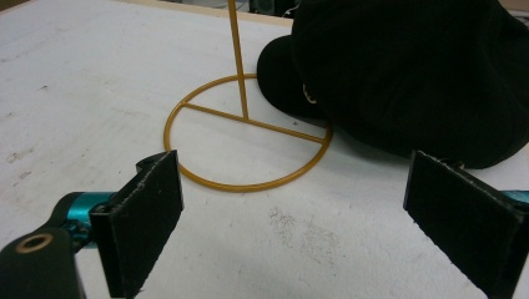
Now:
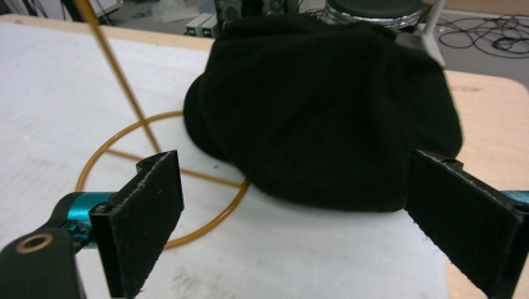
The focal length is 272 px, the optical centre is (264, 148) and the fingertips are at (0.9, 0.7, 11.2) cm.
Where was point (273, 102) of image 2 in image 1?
[374, 53]
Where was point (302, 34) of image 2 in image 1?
out of view
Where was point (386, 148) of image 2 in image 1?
[488, 100]
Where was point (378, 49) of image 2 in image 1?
[485, 3]
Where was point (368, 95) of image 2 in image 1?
[471, 49]
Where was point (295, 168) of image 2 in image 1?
[393, 117]
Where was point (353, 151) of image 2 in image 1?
[453, 103]
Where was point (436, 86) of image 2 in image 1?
[527, 51]
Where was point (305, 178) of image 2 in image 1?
[403, 127]
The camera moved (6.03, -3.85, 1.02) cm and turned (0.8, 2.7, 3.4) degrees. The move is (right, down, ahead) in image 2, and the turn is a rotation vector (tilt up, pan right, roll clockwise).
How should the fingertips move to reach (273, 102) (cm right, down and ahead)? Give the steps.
In image 1: (374, 53)
Lens distortion: small
Corrected for the turn = (374, 53) rotated by (-0.8, -2.7, -3.4) degrees = (353, 53)
Shift in x = 353 - 273 = 80 px
Pixels from centre = 353 - 264 = 89 px
Depth = (focal length * move right - pixels from centre * move ahead) / shift = (272 * 6.03 - 89 * 1.02) / 80 = (1640.16 - 90.78) / 80 = 1549.38 / 80 = 19.4 cm
Right of the camera = (x - centre x) * depth / focal length = (273 - 264) * 19.4 / 272 = 0.6 cm
Down from the camera = (y - centre y) * depth / focal length = (102 - 148) * 19.4 / 272 = -3.3 cm
From the fingertips = (right, down, depth) - fingertips = (0.6, -3.3, 19.4) - (0.9, 0.7, 11.2) = (-0.3, -4.0, 8.2) cm
Between the fingers? no
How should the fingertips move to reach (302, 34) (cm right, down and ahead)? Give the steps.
In image 1: out of view, so can't triangulate
Depth by eye ~ 21.1 cm
Right of the camera ~ 3.0 cm
Down from the camera ~ -9.0 cm
From the fingertips = (right, down, depth) - fingertips = (3.0, -9.0, 21.1) - (0.9, 0.7, 11.2) = (2.1, -9.7, 9.9) cm
Between the fingers? no
